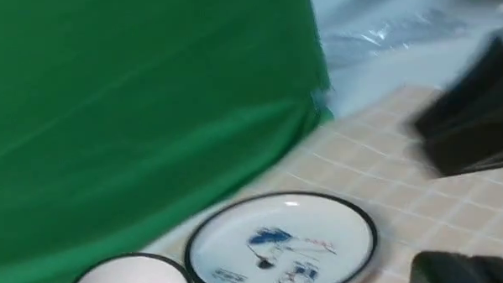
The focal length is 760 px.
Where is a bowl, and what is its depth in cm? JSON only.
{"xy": [135, 280], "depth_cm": 68.2}
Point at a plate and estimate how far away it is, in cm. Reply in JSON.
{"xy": [281, 249], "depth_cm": 75.2}
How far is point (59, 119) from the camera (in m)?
0.734
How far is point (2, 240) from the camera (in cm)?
71.2
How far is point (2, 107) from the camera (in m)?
0.692
